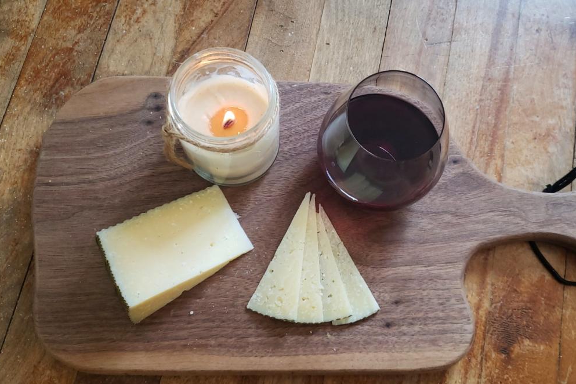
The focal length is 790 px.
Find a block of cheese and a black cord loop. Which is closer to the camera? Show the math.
Block of cheese: at (171, 249), depth ≈ 51.3 cm
Black cord loop: at (563, 185), depth ≈ 58.5 cm
Depths: 51.3 < 58.5
Answer: block of cheese
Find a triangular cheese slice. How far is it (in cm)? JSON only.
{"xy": [284, 271], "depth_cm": 51.5}
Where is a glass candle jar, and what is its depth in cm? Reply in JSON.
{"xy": [213, 104], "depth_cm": 51.4}
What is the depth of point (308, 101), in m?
0.556
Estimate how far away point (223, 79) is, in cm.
51.9
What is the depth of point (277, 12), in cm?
62.4
